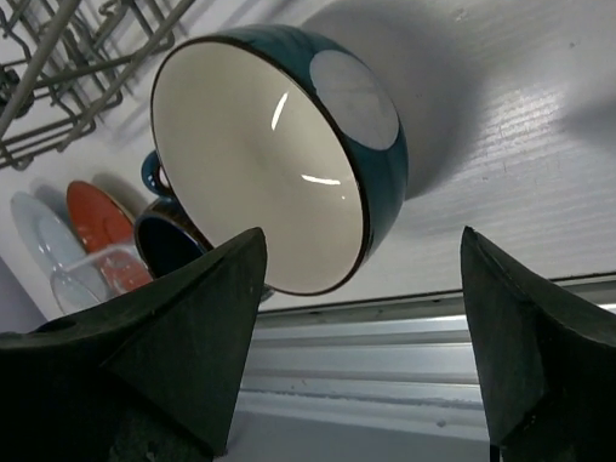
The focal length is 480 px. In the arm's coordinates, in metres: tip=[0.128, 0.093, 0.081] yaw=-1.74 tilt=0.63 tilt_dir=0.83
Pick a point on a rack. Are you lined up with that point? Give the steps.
Rack: pixel (38, 0)
Going straight down, the gripper lands at: (458, 148)
Gap right in the picture: about -0.297 m
Gap up in the picture: about 0.033 m
Picture right, in the arm's axes = (cos(yaw), sin(yaw)) = (cos(-1.74), sin(-1.74)) = (-0.168, -0.986)
Picture up, in the arm's axes = (-sin(yaw), cos(yaw)) = (0.986, -0.168)
Move = gap right * picture right + gap up * picture up = -0.297 * (-0.168, -0.986) + 0.033 * (0.986, -0.168) = (0.082, 0.287) m
Target = tip + move = (0.128, 0.093) + (0.082, 0.287) = (0.210, 0.380) m
Length of the move = sqrt(0.082^2 + 0.287^2) = 0.298 m
Lined up (within 0.02 m)? 0.298 >= 0.02, so no
